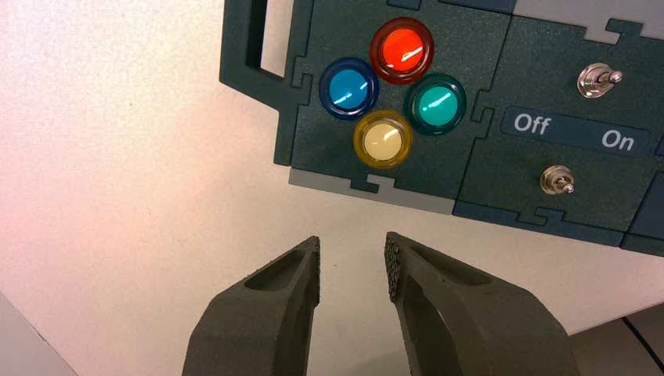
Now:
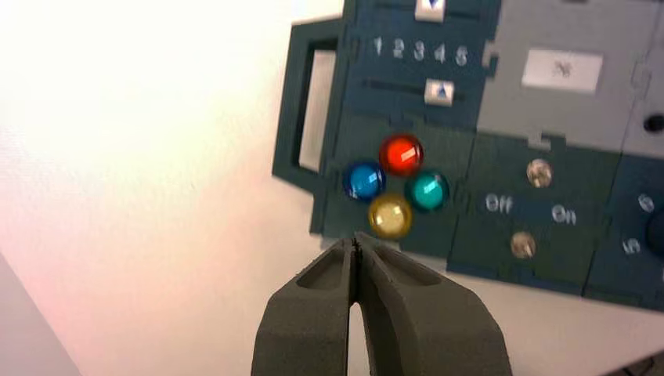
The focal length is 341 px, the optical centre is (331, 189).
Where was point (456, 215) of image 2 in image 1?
[473, 140]
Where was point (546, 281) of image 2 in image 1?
[579, 226]
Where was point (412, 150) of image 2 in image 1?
[417, 45]
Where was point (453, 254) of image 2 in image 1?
[463, 193]
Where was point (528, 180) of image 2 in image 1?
[577, 90]
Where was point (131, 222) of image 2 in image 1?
[60, 150]
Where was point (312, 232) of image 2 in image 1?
[277, 163]
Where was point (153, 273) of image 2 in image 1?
[96, 213]
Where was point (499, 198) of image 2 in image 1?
[533, 116]
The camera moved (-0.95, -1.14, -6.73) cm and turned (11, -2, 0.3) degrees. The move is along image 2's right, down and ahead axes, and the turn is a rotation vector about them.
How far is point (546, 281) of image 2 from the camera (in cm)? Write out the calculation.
Same point in image 1: (579, 226)
Lens distortion: small
Without the rotation = (579, 226) rotated by (-11, 2, -0.3) degrees = (609, 295)
Disparity in x = 609 - 546 = 63 px
Pixels from centre = 609 - 331 = 278 px
Depth = (focal length · move right - pixels from centre · move ahead) / disparity = (341 · (-0.95) - 278 · (-6.73)) / 63 = (-323.95 - (-1870.94)) / 63 = 1546.99 / 63 = 24.6 cm
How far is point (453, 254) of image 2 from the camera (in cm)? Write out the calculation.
Same point in image 1: (463, 193)
Lens distortion: small
Without the rotation = (463, 193) rotated by (-11, 2, -0.3) degrees = (480, 259)
Disparity in x = 480 - 453 = 27 px
Pixels from centre = 480 - 331 = 149 px
Depth = (focal length · move right - pixels from centre · move ahead) / disparity = (341 · (-0.95) - 149 · (-6.73)) / 27 = (-323.95 - (-1002.77)) / 27 = 678.82 / 27 = 25.1 cm
